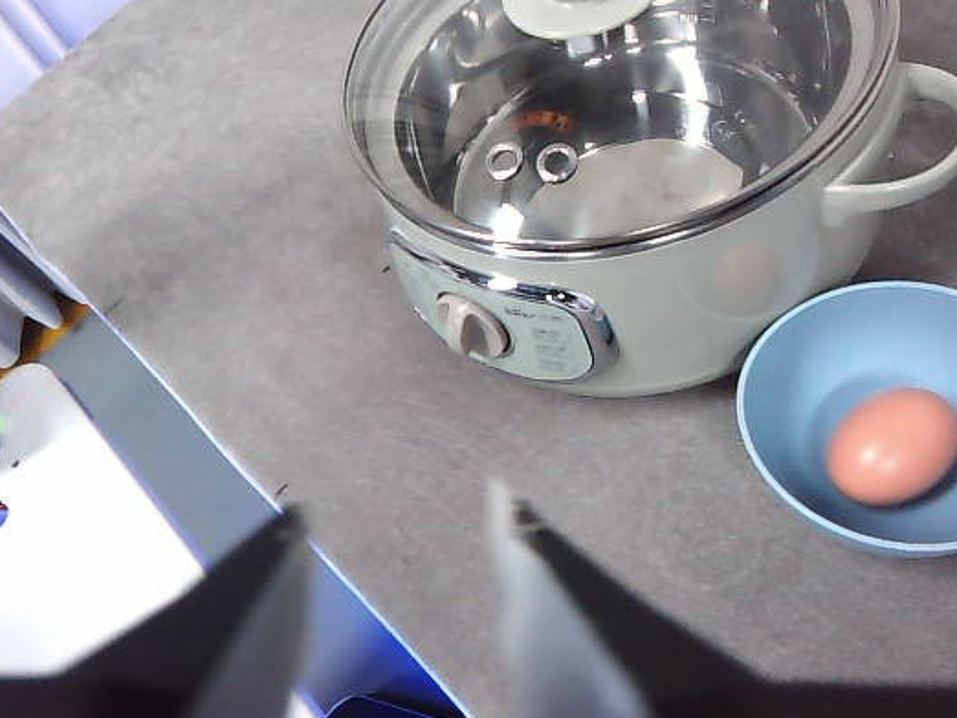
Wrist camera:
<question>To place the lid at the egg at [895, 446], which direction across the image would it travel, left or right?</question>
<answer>Right.</answer>
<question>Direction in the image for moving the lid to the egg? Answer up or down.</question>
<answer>Down.</answer>
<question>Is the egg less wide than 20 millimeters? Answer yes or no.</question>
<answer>No.</answer>
